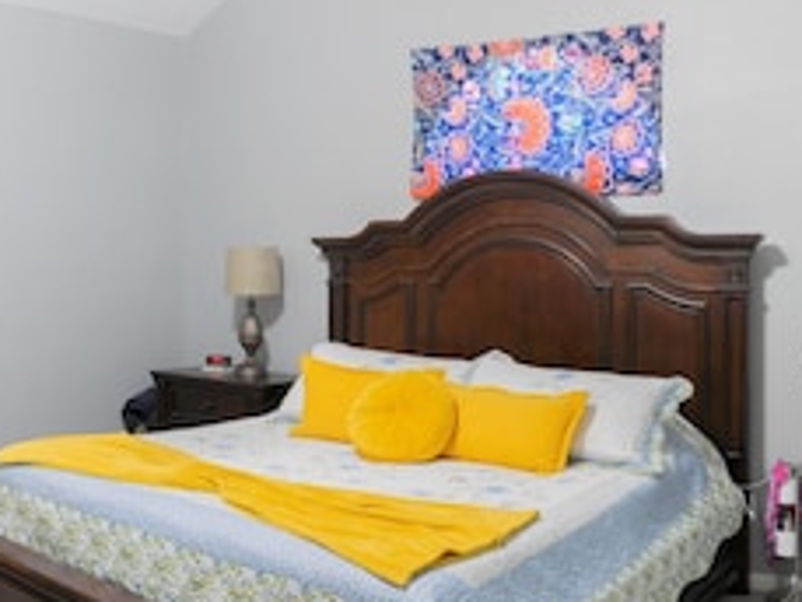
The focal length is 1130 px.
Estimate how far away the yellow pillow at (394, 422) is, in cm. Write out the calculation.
Edge pixels: (346, 418), (457, 418)
Actual size ≈ 35.3 cm
Size in pixels = 457 − 346 = 111 px
Depth = focal length × actual size / size in pixels = 1130 × 35.3 / 111 = 359.4 cm
